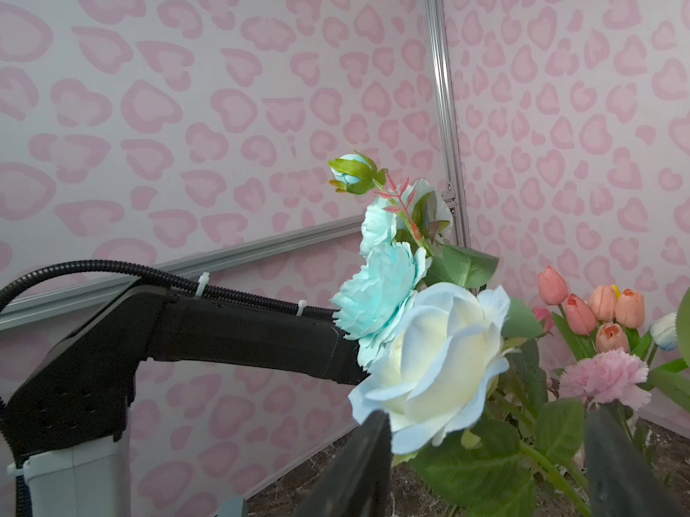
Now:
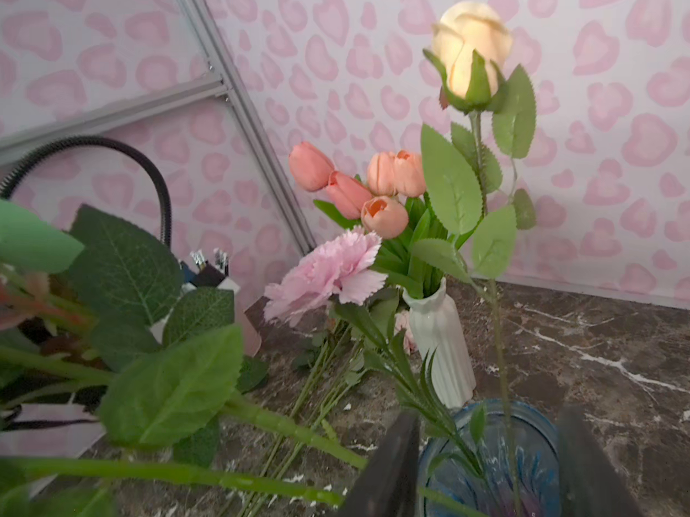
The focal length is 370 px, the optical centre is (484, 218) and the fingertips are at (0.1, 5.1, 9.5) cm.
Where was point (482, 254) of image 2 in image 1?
out of view
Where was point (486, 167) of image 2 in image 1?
out of view
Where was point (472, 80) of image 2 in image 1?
out of view
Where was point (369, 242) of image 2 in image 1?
[639, 364]
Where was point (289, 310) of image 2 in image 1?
[583, 398]
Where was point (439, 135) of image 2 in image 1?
out of view
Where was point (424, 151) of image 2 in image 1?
[679, 302]
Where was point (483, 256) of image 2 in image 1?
out of view
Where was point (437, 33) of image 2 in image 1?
out of view
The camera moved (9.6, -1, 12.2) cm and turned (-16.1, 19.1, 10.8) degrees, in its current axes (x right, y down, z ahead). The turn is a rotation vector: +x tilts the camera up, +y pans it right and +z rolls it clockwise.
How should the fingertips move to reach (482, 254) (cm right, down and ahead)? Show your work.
In image 1: out of view, so can't triangulate
Estimated depth ≈ 23.2 cm
Right of the camera = (x - centre x) · depth / focal length = (482 - 484) · 23.2 / 370 = -0.1 cm
Down from the camera = (y - centre y) · depth / focal length = (254 - 218) · 23.2 / 370 = 2.3 cm
From the fingertips = (right, down, depth) - fingertips = (-0.1, 2.3, 23.2) - (0.1, 5.1, 9.5) = (-0.2, -2.8, 13.7) cm
Between the fingers? no
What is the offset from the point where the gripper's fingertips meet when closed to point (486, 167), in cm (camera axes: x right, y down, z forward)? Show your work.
In image 1: out of view, so can't triangulate
Estimated depth ≈ 24.5 cm
Right of the camera ≈ 0.1 cm
Down from the camera ≈ -3.1 cm
From the fingertips = (right, down, depth) - fingertips = (0.1, -3.1, 24.5) - (0.1, 5.1, 9.5) = (0.0, -8.2, 15.0) cm
Between the fingers? no
